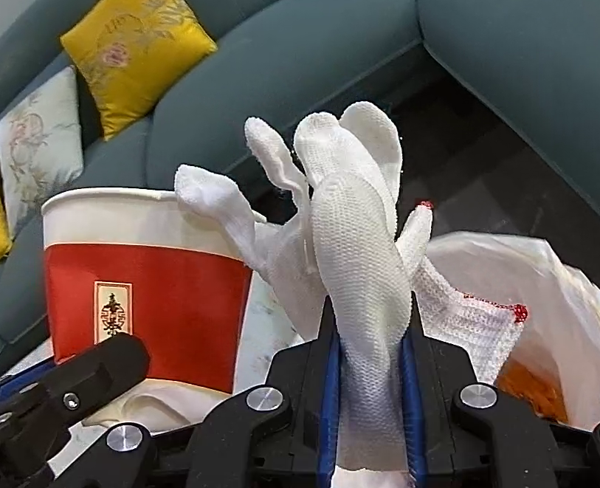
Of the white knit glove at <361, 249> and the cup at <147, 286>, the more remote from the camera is the cup.
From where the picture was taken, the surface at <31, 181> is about 120.8 cm away.
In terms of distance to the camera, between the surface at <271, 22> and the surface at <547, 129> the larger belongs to the surface at <271, 22>.
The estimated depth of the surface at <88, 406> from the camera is 12.4 cm.
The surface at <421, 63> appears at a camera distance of 87.4 cm.
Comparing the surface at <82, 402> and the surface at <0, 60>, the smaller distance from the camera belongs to the surface at <82, 402>.
